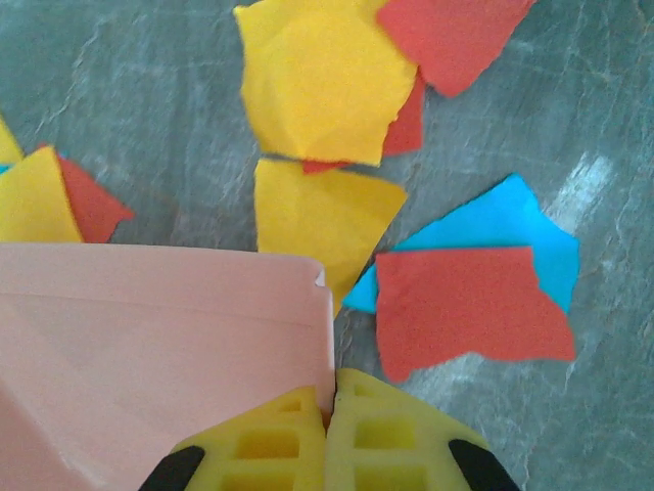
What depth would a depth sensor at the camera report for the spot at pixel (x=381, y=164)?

Around 5.8 inches.

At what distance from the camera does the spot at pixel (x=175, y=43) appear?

Around 5.6 inches.

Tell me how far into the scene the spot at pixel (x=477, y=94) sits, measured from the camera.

Around 5.5 inches.

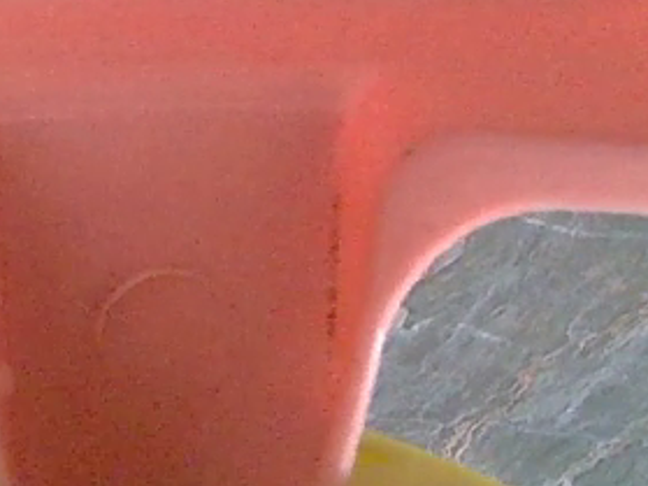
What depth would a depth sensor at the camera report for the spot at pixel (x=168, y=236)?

Around 2.4 inches.

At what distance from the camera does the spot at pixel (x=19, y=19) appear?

Around 2.7 inches.

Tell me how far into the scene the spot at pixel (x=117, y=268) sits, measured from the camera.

Around 2.4 inches.

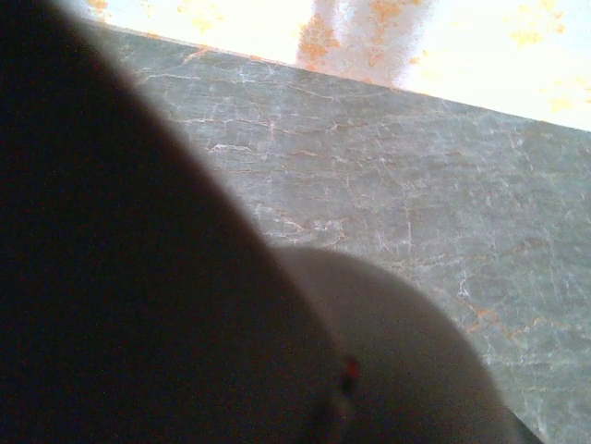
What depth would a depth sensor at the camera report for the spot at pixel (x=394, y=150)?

Around 14.9 inches.

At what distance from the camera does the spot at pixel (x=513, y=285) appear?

Around 11.9 inches.

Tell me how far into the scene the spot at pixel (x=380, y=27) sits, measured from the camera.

Around 15.2 inches.

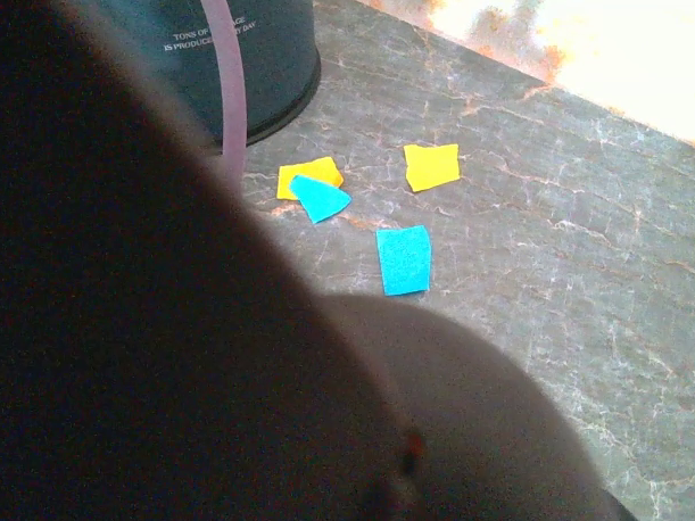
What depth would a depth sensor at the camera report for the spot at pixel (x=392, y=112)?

Around 15.9 inches.

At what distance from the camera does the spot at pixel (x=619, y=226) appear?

Around 13.4 inches.

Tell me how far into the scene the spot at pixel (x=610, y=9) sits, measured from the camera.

Around 14.3 inches.

